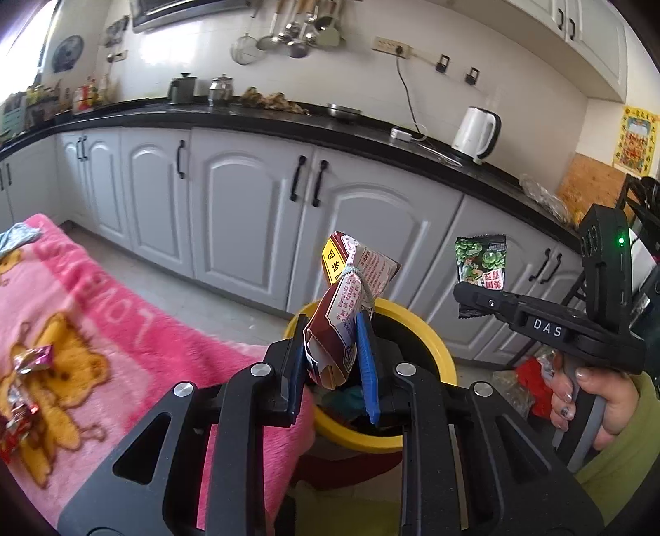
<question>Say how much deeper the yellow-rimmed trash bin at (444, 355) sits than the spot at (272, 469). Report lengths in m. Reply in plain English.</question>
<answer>The yellow-rimmed trash bin at (444, 355) sits 0.218m further back.</answer>
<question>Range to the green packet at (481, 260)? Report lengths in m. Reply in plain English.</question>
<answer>Looks like 0.204m.</answer>
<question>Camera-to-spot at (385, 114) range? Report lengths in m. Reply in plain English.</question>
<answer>The spot at (385, 114) sits about 0.965m away.</answer>
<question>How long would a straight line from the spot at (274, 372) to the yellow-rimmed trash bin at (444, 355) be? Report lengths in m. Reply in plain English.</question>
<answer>About 0.385m apart.</answer>
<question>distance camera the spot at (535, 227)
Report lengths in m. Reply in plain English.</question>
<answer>It's 0.551m away.</answer>
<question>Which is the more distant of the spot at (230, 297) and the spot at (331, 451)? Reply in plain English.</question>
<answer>I think the spot at (230, 297).</answer>
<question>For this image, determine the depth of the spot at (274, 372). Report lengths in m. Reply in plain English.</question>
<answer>Close to 0.077m.</answer>
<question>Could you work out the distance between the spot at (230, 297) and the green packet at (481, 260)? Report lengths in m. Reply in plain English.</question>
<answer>The distance is about 0.972m.</answer>
